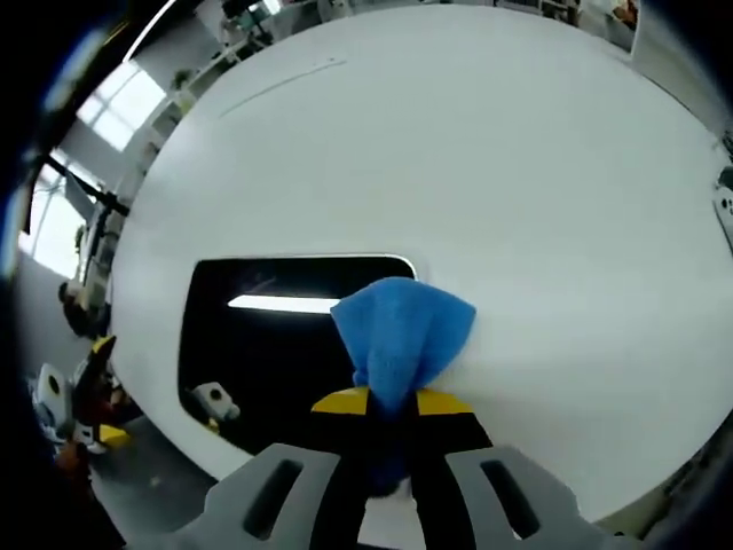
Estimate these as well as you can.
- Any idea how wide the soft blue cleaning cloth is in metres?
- 0.056m
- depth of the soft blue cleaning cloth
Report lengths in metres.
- 0.101m
